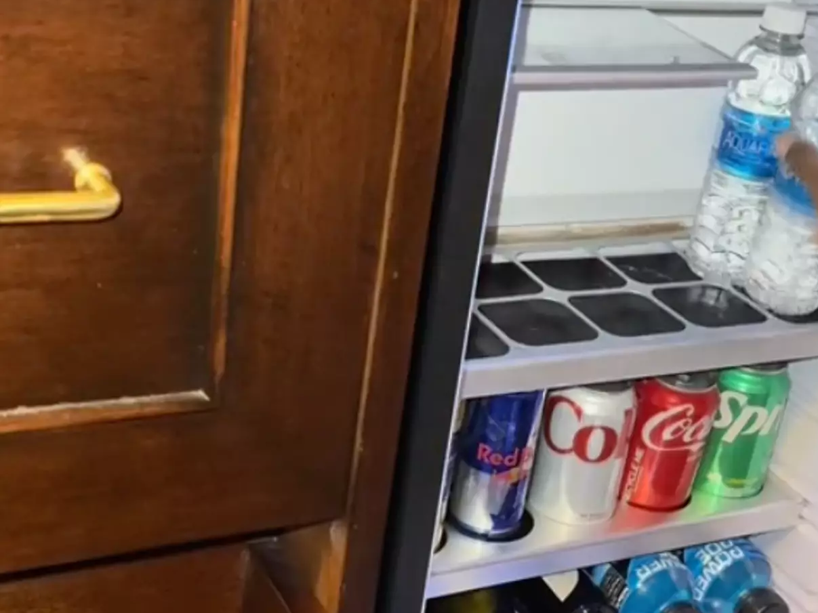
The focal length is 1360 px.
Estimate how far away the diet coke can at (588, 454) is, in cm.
118.4
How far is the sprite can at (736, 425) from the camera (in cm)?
128.3
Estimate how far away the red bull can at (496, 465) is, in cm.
112.3
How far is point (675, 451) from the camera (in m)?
1.222
